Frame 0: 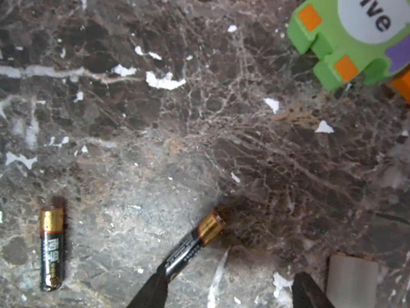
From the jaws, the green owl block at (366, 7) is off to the right as seen in the photo.
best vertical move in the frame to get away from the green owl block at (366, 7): down
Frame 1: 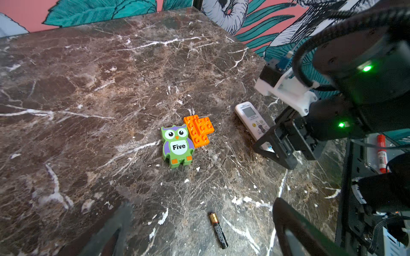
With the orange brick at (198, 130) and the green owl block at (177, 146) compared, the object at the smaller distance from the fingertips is the green owl block.
